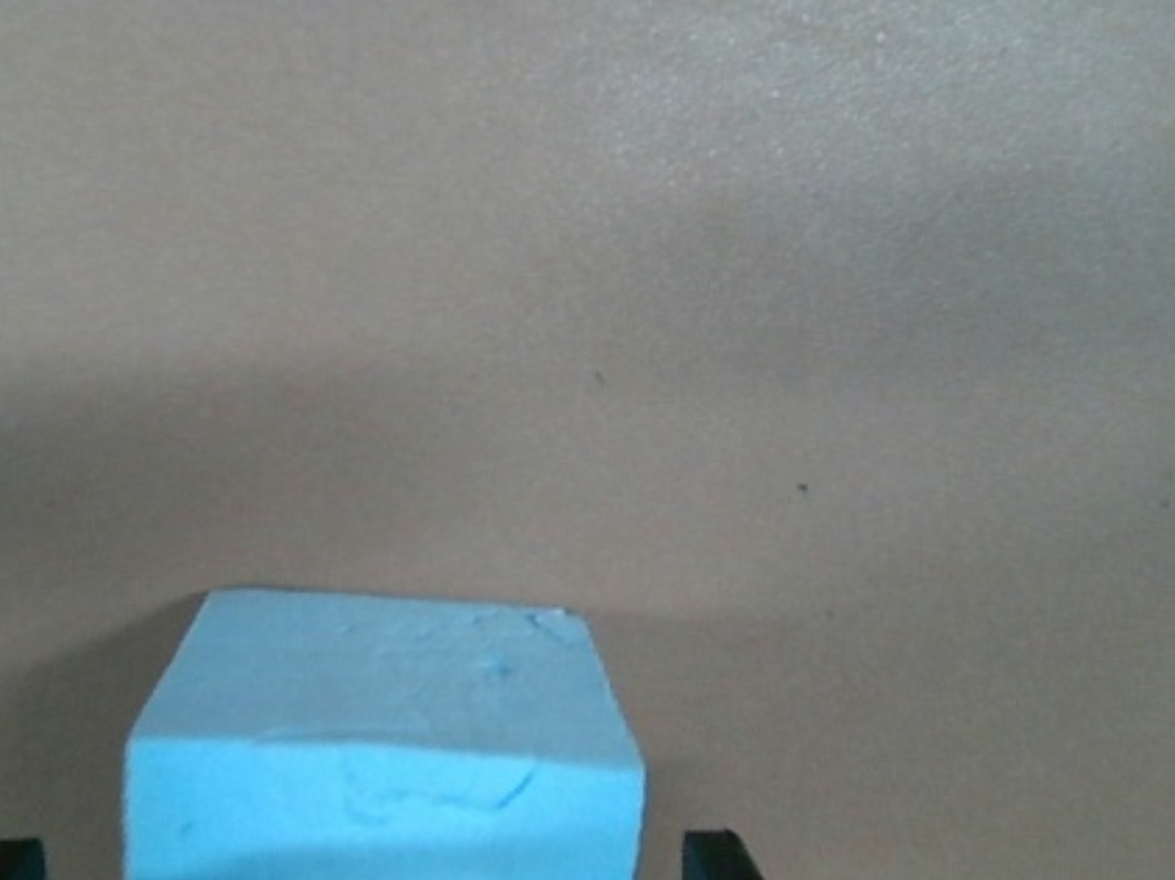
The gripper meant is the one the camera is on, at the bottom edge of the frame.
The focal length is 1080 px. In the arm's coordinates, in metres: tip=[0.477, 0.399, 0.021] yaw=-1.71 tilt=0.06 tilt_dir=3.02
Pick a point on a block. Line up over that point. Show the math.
Block: at (385, 792)
Going straight down, the gripper lands at: (367, 856)
Gap right in the image ≈ 0.005 m
Gap up in the image ≈ 0.028 m
Image right, in the arm's axes = (cos(yaw), sin(yaw)) = (cos(-1.71), sin(-1.71)) = (-0.139, -0.990)
Image up, in the arm's axes = (-sin(yaw), cos(yaw)) = (0.990, -0.139)
Move = gap right × image right + gap up × image up = 0.005 × (-0.139, -0.990) + 0.028 × (0.990, -0.139) = (0.027, -0.009) m
Goal = tip + move = (0.477, 0.399) + (0.027, -0.009) = (0.504, 0.390) m
Length of the move = √(0.027² + (-0.009)²) = 0.028 m
Lined up before the move (within 0.02 m)? 0.028 ≥ 0.02, so no
